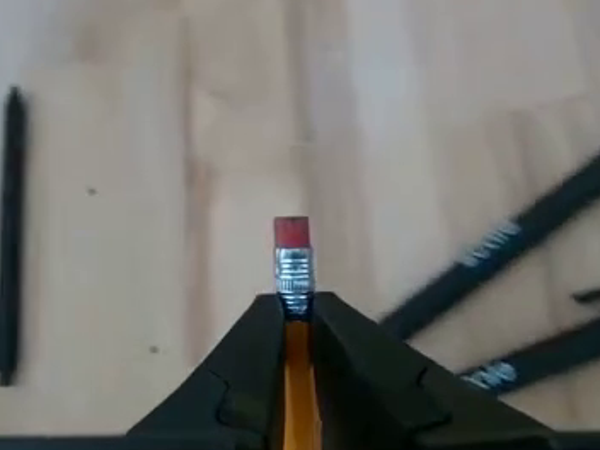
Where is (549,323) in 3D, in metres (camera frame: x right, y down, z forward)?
(0.066, 0.026, 0.156)

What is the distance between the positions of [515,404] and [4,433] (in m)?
0.193

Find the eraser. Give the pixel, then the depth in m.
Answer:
[290, 236], 0.107 m

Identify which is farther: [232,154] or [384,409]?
[232,154]

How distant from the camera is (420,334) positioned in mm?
166

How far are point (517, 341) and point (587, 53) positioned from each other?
0.279 feet

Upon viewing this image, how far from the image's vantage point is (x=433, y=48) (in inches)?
7.26

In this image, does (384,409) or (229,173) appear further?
(229,173)

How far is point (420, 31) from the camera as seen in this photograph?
0.615 ft

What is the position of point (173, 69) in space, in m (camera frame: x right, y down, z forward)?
(-0.053, -0.065, 0.225)

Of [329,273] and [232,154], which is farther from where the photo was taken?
[232,154]

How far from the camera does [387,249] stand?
175 millimetres

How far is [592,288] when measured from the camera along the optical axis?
0.154 meters

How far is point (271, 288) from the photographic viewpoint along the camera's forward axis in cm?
18.7

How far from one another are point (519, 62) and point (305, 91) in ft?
0.226

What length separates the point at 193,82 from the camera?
0.719 ft

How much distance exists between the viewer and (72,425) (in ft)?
0.671

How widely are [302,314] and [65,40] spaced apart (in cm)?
21.7
